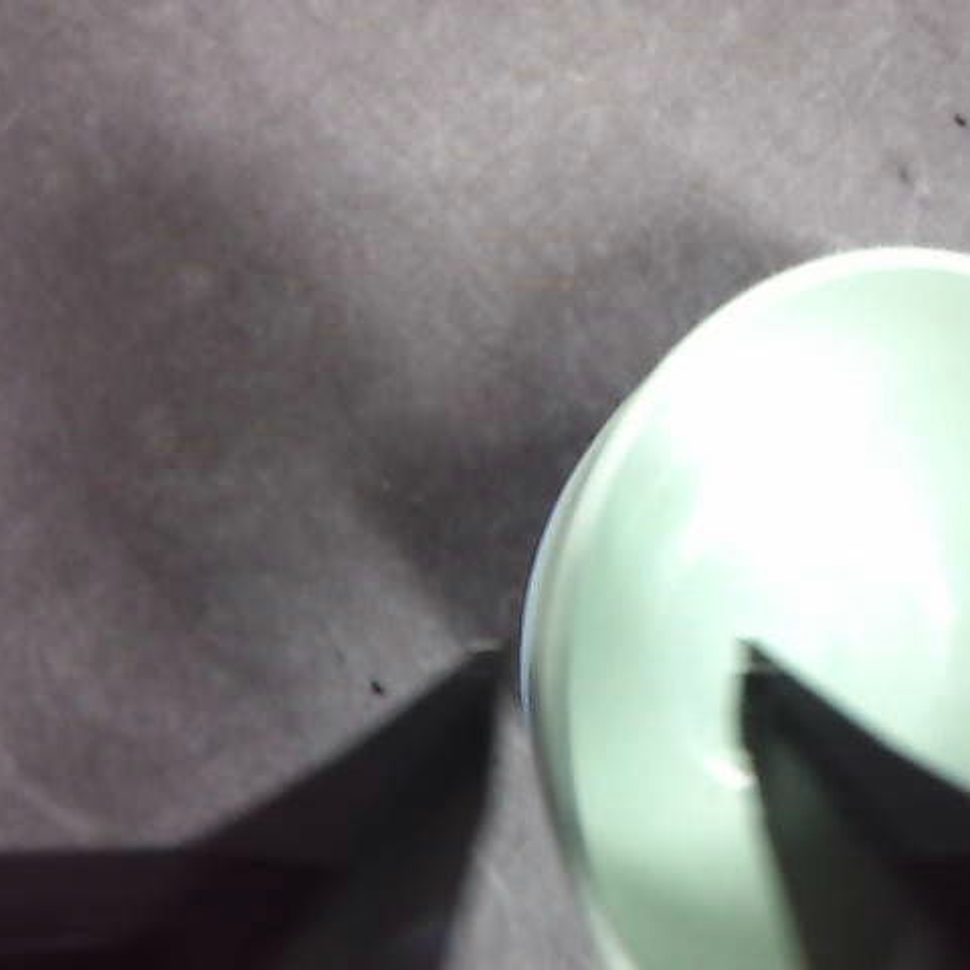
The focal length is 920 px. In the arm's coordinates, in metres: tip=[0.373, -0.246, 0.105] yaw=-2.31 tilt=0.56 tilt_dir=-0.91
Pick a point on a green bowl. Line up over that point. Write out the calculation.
Green bowl: pixel (900, 473)
Spot straight below the gripper: (593, 669)
Gap right in the image ~ 0.069 m
Gap up in the image ~ 0.043 m
Image right, in the arm's axes = (cos(yaw), sin(yaw)) = (cos(-2.31), sin(-2.31)) = (-0.674, -0.739)
Image up, in the arm's axes = (-sin(yaw), cos(yaw)) = (0.739, -0.674)
Move = gap right * image right + gap up * image up = 0.069 * (-0.674, -0.739) + 0.043 * (0.739, -0.674) = (-0.015, -0.080) m
Target = tip + move = (0.373, -0.246) + (-0.015, -0.080) = (0.358, -0.326) m
Length of the move = sqrt((-0.015)**2 + (-0.080)**2) = 0.081 m
Lined up already (within 0.02 m)? 0.081 >= 0.02, so no
